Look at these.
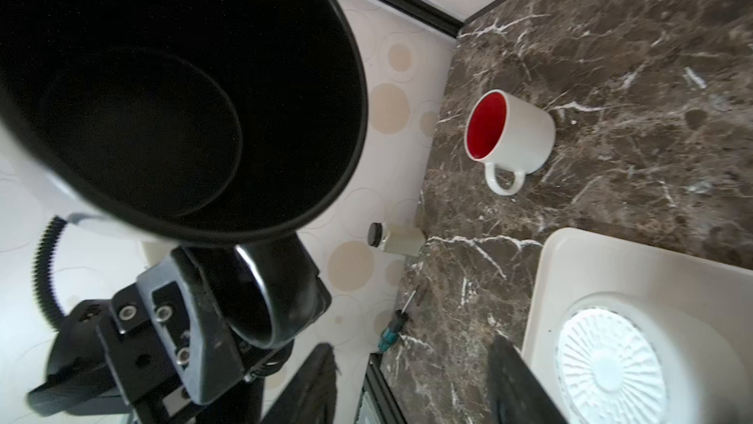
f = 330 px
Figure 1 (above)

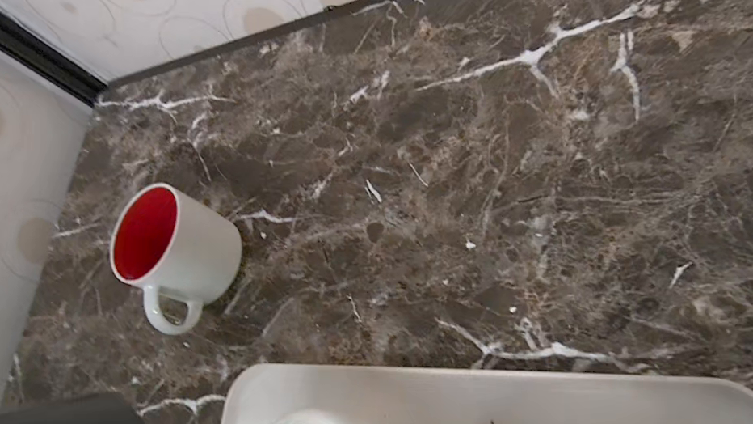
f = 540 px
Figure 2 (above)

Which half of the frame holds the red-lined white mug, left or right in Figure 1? Right.
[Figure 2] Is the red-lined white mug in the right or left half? Left.
